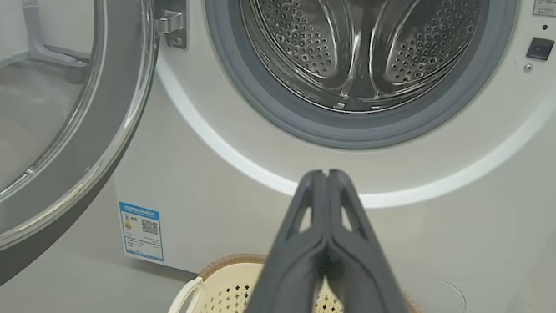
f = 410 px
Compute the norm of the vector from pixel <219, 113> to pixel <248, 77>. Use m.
~0.067 m

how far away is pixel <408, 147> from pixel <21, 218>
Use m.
~0.383 m

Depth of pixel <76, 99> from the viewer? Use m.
Approximately 0.364 m.

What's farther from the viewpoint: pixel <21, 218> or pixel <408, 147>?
Pixel <408, 147> is more distant.

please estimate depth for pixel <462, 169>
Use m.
Roughly 0.475 m from the viewpoint.

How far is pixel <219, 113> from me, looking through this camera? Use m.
Depth: 0.526 m.

